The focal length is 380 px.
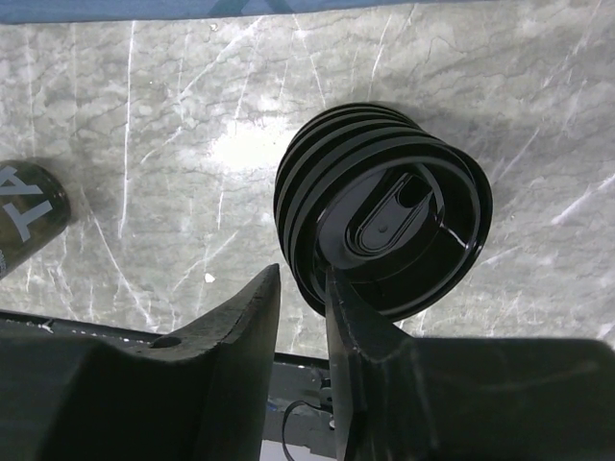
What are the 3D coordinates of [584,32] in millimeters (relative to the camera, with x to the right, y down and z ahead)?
(126, -91, 174)

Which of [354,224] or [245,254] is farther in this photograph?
[245,254]

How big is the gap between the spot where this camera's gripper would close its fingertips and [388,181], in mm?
51

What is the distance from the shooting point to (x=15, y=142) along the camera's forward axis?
287 mm

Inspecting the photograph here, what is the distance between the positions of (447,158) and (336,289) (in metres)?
0.065

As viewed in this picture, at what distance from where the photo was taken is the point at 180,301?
0.327 metres

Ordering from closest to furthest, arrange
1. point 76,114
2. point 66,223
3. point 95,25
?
1. point 95,25
2. point 76,114
3. point 66,223

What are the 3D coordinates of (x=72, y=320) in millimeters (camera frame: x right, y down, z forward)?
(-245, 93, 379)

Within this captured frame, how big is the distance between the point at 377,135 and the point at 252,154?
0.121 metres

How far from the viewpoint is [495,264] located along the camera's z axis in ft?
0.787

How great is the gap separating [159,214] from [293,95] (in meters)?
0.141

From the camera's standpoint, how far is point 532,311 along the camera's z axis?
249 mm

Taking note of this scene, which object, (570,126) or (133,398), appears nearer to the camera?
(133,398)

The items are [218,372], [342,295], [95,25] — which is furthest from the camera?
[95,25]

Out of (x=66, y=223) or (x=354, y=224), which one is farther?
(x=66, y=223)

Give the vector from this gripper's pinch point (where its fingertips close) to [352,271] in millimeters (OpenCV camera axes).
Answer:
(23, 1, 26)

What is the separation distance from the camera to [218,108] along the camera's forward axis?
23.4cm

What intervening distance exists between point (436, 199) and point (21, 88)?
29.0 cm

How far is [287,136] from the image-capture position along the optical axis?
0.232 metres

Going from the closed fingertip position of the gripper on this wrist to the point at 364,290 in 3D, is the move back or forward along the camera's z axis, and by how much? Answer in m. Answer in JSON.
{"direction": "forward", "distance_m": 0.025}

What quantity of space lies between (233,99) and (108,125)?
99 millimetres

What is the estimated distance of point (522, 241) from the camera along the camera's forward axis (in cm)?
22.9

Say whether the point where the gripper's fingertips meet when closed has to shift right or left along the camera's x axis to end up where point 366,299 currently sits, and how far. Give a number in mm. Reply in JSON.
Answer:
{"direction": "right", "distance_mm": 29}

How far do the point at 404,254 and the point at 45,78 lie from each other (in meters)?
0.263

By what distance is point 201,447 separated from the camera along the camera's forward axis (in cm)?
6.3

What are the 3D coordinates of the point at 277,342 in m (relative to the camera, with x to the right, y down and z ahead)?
(-0.032, 0.097, 0.322)

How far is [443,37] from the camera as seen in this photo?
7.41 inches
